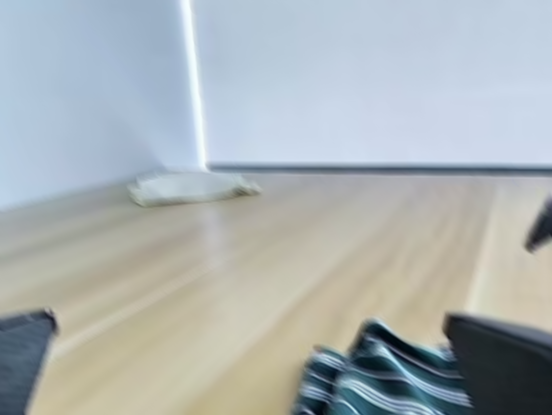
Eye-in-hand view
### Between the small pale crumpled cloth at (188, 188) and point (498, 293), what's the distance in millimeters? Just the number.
515

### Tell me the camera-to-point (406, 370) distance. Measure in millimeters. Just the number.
252

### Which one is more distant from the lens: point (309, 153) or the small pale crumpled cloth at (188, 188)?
point (309, 153)

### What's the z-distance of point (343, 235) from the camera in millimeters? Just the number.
506

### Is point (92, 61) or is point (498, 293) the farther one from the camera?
point (92, 61)

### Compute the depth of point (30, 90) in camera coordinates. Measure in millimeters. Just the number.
706

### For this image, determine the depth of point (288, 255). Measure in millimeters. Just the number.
449

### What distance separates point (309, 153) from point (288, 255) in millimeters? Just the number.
522

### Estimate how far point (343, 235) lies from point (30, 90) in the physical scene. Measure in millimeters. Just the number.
588

